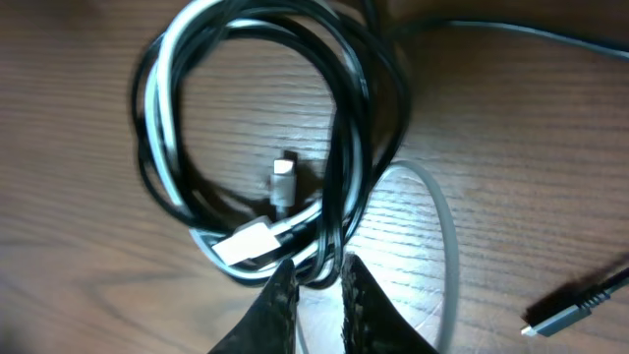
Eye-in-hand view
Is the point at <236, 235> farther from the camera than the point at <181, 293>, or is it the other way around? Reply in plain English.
The point at <181, 293> sits farther back.

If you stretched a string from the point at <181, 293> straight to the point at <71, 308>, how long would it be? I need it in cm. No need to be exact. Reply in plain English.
Somewhere around 12 centimeters.

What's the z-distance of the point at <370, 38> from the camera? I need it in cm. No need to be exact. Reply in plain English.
Depth: 12 centimeters.

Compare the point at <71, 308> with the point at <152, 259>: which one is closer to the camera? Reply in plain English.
The closer one is the point at <152, 259>.

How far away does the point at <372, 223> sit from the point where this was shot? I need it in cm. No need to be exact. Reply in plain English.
It's about 15 centimeters away.

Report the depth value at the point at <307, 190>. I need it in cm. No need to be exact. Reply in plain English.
Looks like 15 centimeters.

